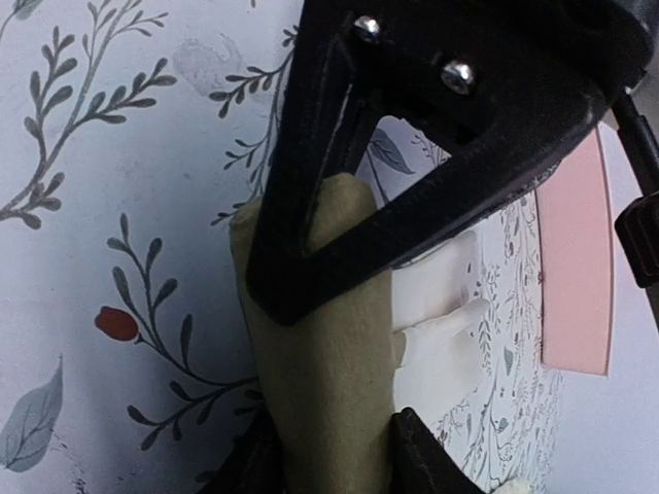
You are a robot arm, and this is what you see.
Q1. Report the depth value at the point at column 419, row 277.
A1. Maybe 151 mm.

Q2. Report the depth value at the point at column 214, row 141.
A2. Maybe 89 mm.

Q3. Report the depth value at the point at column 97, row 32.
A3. Maybe 64 mm.

